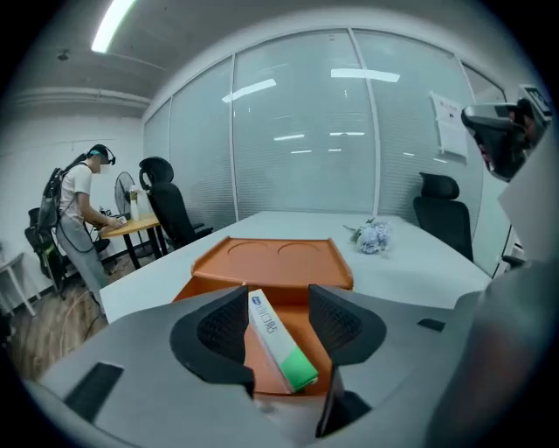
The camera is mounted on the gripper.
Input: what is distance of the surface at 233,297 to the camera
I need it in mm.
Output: 71mm
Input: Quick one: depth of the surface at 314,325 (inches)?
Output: 3.3in
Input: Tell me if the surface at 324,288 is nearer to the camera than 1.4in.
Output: no
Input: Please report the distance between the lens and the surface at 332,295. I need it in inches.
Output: 2.7in
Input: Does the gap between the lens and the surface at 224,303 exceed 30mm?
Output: yes
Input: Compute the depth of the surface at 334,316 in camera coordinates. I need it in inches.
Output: 2.4in
